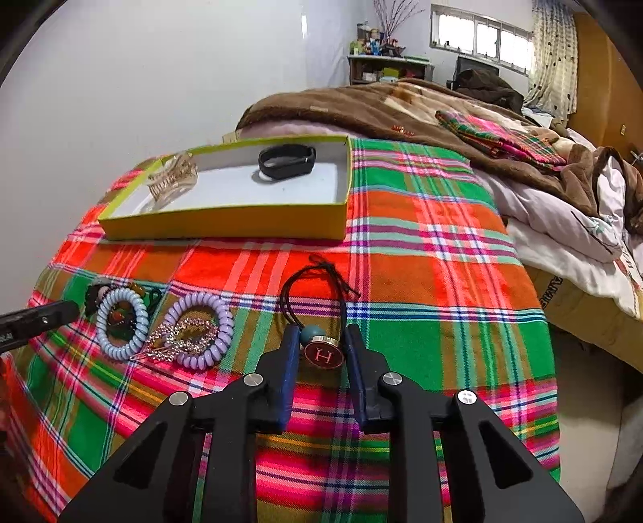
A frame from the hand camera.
Question: Of the red round charm at x=324, y=353 and the brown blanket at x=361, y=108, which is a longer way from the camera?
Answer: The brown blanket is deeper.

Question: Of the point at x=356, y=58 and the shallow yellow box at x=225, y=225, which is a longer way from the camera?
Answer: The point at x=356, y=58 is deeper.

Question: Of the bright plaid cloth at x=422, y=250 and the rhinestone clip at x=181, y=342, which is a longer way from the camera?
Answer: The bright plaid cloth is deeper.

Question: Of the point at x=261, y=337 and the point at x=391, y=408, which is a longer way from the camera?
Answer: The point at x=261, y=337 is deeper.

